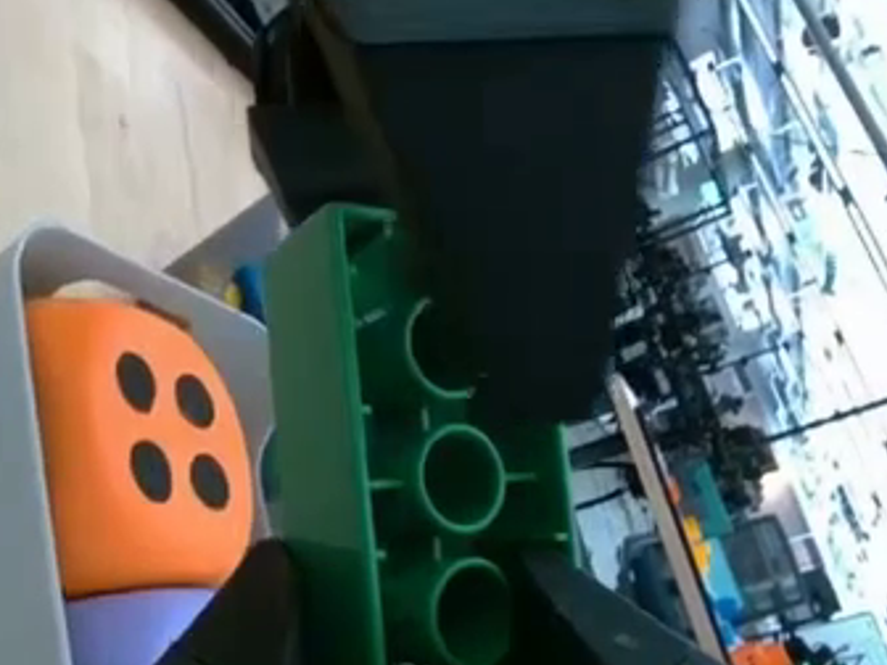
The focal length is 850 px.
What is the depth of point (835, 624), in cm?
363.6
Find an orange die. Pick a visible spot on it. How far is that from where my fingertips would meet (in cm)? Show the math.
Where the fingertips would meet: at (407, 580), depth ≈ 10.9 cm
Orange die: at (146, 455), depth ≈ 22.5 cm
Ahead = object depth - fingertip depth = 22.5 - 10.9 = 11.6 cm
Right of the fingertips ≈ -5.8 cm
Down from the fingertips ≈ -1.3 cm
Straight-line distance = √(ahead² + right² + down²) = √(11.6² + (-5.8)² + (-1.3)²) = 13.0 cm
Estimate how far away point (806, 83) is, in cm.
418.8
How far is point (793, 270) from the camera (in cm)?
411.8
